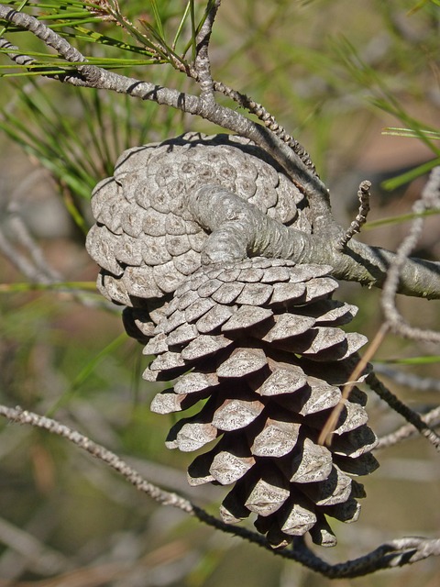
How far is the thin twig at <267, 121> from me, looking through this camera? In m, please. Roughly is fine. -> 0.30 m
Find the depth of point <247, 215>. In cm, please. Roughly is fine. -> 29 cm
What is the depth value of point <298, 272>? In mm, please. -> 282 mm
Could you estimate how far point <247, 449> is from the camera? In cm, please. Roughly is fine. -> 29 cm
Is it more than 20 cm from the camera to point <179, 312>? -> Yes
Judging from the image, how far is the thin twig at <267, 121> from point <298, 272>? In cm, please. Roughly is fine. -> 5 cm
